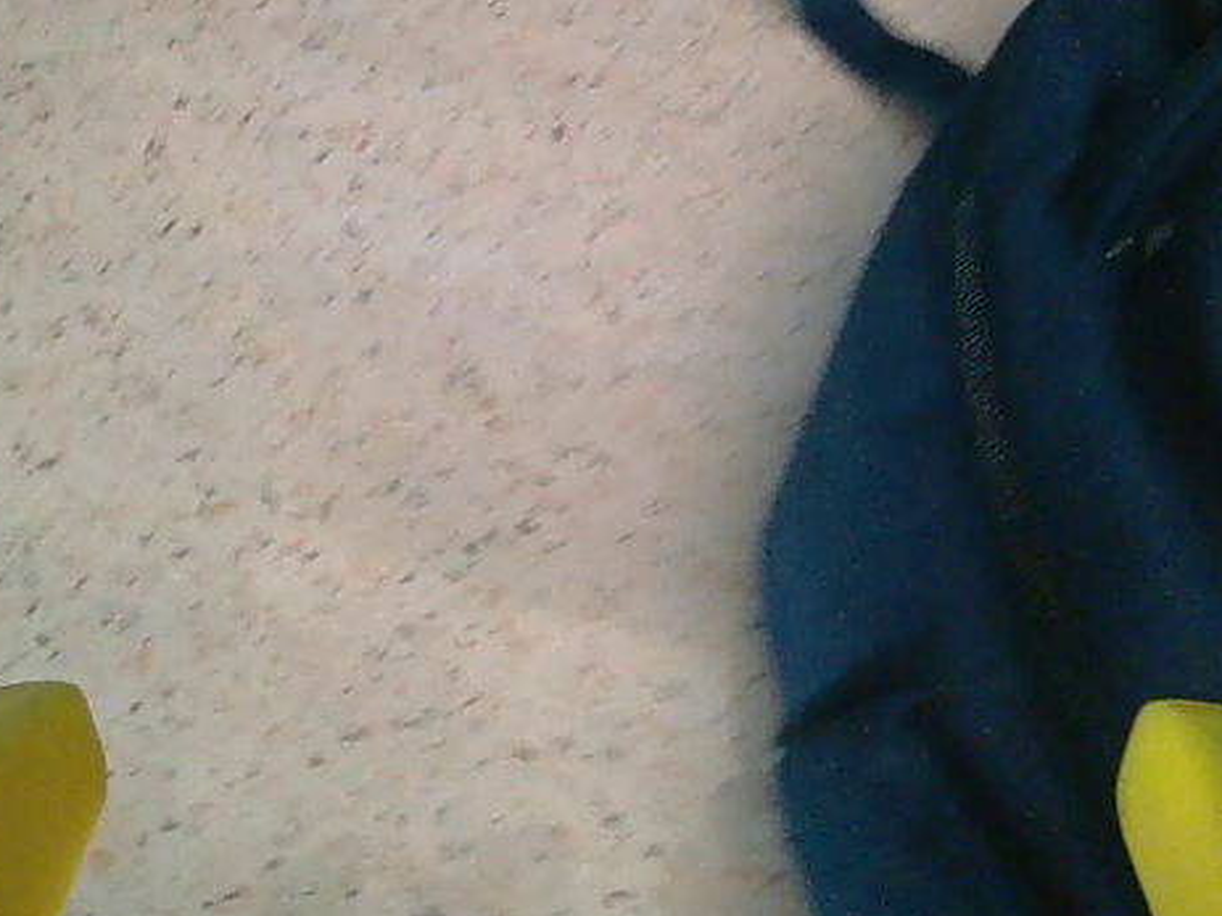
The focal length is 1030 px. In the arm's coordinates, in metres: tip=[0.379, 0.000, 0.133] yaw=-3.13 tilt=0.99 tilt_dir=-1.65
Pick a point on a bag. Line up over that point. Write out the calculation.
Bag: at (1112, 468)
Spot straight below the gripper: (533, 853)
Error right in the image ~ 0.086 m
Error up in the image ~ 0.051 m
Image right, in the arm's axes = (cos(yaw), sin(yaw)) = (cos(-3.13), sin(-3.13)) = (-1.000, -0.012)
Image up, in the arm's axes = (-sin(yaw), cos(yaw)) = (0.012, -1.000)
Move = error right * image right + error up * image up = 0.086 * (-1.000, -0.012) + 0.051 * (0.012, -1.000) = (-0.085, -0.052) m
Goal = tip + move = (0.379, 0.000) + (-0.085, -0.052) = (0.294, -0.052) m
Distance to move = sqrt((-0.085)**2 + (-0.052)**2) = 0.100 m
Lined up before moving (within 0.02 m)? 0.100 >= 0.02, so no
